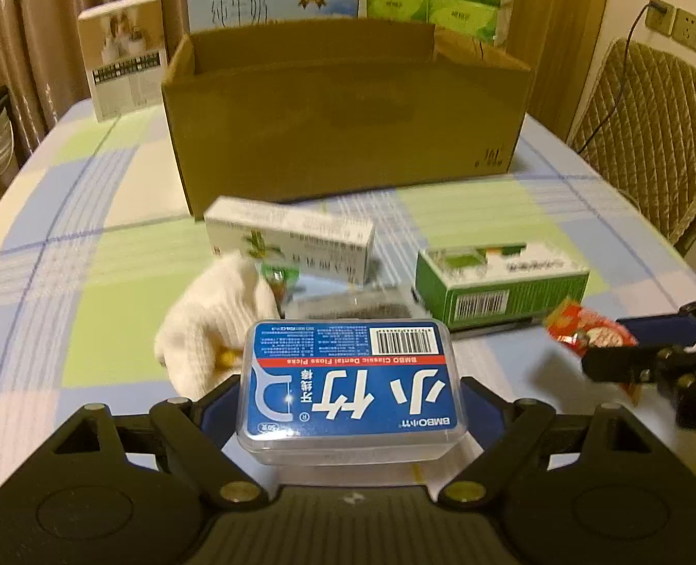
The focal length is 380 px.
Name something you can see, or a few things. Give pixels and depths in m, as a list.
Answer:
- dental floss box [350,381]: 0.129 m

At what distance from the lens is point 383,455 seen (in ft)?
0.41

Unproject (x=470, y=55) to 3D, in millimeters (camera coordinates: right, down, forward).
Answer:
(143, -270, 381)

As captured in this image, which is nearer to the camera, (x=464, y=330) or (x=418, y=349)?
(x=418, y=349)

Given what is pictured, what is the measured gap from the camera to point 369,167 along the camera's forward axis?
0.34 meters

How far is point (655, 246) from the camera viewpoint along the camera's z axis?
1.092ft

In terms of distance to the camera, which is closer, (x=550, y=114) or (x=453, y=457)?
(x=453, y=457)

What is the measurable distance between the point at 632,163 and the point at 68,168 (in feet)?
3.55

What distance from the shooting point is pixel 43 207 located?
13.26 inches

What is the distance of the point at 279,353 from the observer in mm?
135

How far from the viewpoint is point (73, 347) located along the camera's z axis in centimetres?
22.4

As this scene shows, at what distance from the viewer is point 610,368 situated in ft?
0.45

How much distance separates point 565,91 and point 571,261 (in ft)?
2.94

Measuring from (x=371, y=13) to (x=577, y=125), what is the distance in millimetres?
612

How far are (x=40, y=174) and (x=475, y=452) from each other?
58.3cm

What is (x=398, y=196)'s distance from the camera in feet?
1.18

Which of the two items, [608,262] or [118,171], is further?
[118,171]

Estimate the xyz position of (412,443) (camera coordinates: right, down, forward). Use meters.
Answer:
(0.021, 0.053, 0.118)
